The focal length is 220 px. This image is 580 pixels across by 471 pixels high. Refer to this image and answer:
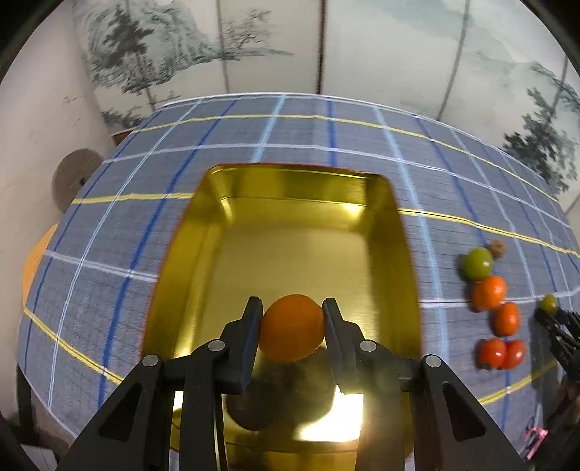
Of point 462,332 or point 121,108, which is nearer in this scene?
point 462,332

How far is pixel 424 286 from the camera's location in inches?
7.23

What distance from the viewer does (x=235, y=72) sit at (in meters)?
0.77

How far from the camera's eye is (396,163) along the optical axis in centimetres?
28.4

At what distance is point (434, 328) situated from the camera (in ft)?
0.53

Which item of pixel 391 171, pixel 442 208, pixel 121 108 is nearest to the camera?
pixel 442 208

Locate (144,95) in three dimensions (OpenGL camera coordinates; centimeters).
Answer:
(-84.2, 86.1, -85.9)

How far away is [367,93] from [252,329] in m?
0.88

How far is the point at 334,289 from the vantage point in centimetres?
18.5

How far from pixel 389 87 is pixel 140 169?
0.82 metres

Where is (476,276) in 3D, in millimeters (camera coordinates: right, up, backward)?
(189, -32, -165)

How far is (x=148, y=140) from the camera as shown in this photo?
0.34 meters

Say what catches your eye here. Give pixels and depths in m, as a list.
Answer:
- gold tin [406,254]: 0.152 m

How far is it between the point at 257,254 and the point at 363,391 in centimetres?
15.7

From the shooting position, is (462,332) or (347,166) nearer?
(462,332)

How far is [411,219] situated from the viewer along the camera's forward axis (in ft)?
0.74

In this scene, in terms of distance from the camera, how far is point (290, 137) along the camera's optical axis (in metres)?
0.31

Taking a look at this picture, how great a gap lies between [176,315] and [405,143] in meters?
0.41
